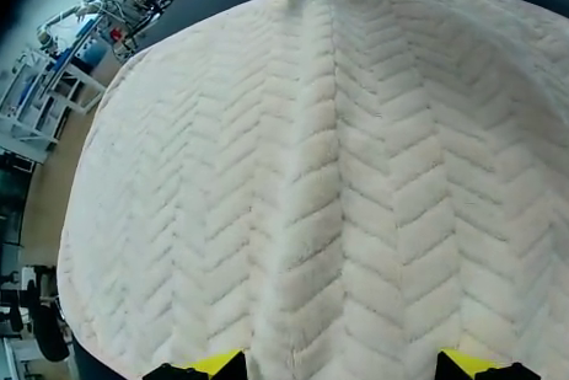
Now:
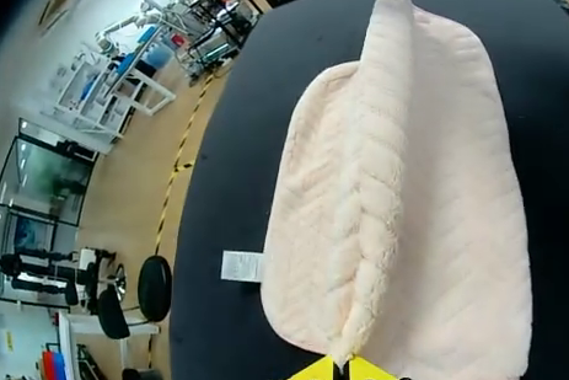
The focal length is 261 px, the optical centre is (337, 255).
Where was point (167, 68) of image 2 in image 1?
[103, 62]
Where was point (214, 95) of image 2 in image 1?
hidden
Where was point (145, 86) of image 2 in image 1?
[81, 85]
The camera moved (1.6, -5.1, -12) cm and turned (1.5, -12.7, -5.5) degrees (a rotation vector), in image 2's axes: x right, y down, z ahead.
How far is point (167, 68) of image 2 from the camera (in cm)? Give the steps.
In image 1: (103, 62)
Lens distortion: too large to triangulate
Depth ≈ 224.8 cm
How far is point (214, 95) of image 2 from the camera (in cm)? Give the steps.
In image 1: hidden, so can't triangulate
Depth ≈ 158.5 cm
